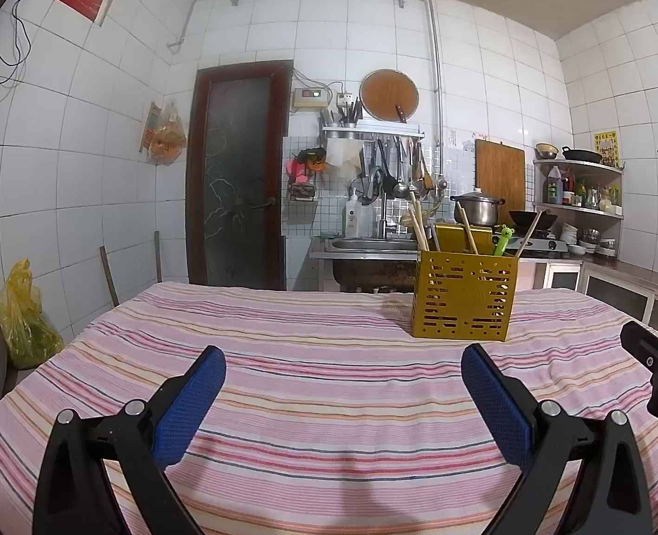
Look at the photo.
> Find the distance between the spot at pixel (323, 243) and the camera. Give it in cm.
136.0 cm
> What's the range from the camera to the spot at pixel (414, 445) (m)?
0.196 m
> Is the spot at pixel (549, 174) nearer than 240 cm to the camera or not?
yes
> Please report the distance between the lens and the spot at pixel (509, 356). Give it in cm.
31.7 cm
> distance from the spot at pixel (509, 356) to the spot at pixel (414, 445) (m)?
0.212 m
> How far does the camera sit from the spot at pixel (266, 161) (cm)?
161.0 cm
